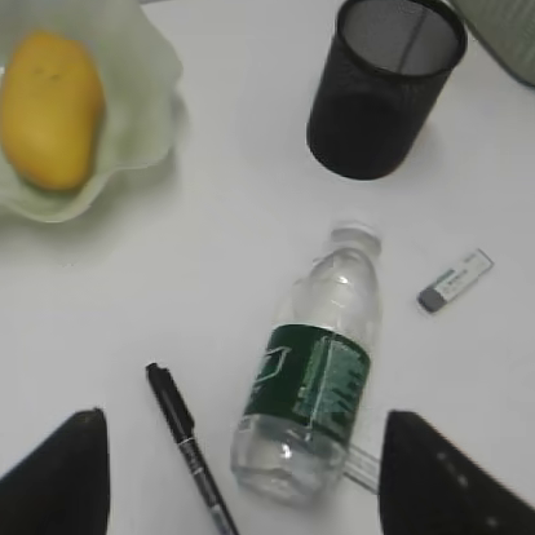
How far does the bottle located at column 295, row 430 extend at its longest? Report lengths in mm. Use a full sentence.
End to end, the bottle located at column 295, row 430 spans about 167 mm.
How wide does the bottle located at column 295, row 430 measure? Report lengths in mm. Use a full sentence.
A gripper closing on the bottle located at column 295, row 430 needs an opening of about 55 mm.
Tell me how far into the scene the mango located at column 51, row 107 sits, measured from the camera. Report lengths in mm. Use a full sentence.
Along the camera's viewing axis, the mango located at column 51, row 107 is 394 mm out.
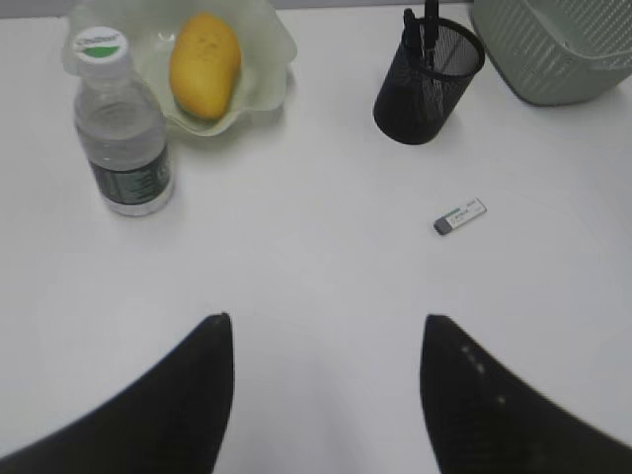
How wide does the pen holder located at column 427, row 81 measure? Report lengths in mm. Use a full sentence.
A gripper closing on the pen holder located at column 427, row 81 needs an opening of about 72 mm.
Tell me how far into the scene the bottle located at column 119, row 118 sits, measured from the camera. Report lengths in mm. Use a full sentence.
Along the camera's viewing axis, the bottle located at column 119, row 118 is 316 mm out.
